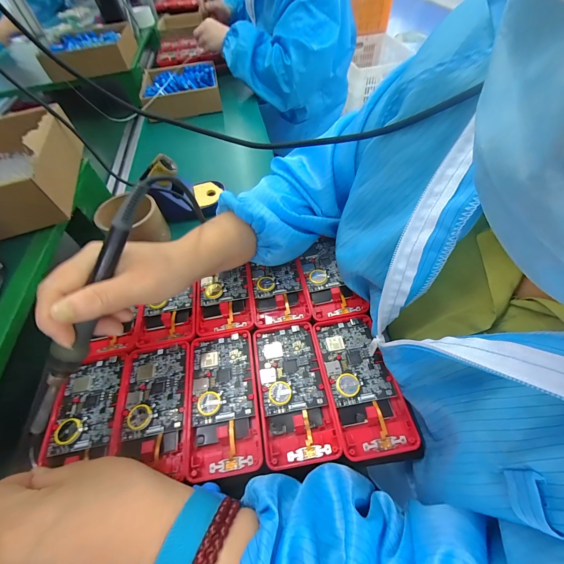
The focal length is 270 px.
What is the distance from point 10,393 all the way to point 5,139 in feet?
1.142

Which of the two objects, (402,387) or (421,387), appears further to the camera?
(402,387)

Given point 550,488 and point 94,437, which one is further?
point 94,437

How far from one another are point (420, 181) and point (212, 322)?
0.784 ft

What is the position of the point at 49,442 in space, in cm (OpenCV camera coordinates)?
(-20.3, 14.0, 23.6)

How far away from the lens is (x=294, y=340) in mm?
278

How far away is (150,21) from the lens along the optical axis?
1002 mm

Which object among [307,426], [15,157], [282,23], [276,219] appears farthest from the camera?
[282,23]

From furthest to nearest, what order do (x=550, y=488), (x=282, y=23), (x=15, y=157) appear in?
(x=282, y=23)
(x=15, y=157)
(x=550, y=488)

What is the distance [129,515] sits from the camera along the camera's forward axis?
0.158 meters

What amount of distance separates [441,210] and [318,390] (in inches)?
6.93

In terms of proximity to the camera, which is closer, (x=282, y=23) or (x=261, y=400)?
(x=261, y=400)

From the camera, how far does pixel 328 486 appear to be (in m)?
0.199

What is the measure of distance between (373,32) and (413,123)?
261.3 centimetres

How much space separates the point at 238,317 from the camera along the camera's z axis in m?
0.299

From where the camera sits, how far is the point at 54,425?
243 millimetres

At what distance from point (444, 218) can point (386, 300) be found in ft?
0.228

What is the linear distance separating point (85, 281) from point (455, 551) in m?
0.278

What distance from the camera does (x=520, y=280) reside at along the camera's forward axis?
16.5 centimetres

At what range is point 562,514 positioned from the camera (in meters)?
0.120

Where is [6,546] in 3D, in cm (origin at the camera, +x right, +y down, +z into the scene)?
(-14.2, 13.6, 13.9)

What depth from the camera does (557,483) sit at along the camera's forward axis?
12.6cm

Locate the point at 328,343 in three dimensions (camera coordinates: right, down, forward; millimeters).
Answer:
(47, 62, 270)
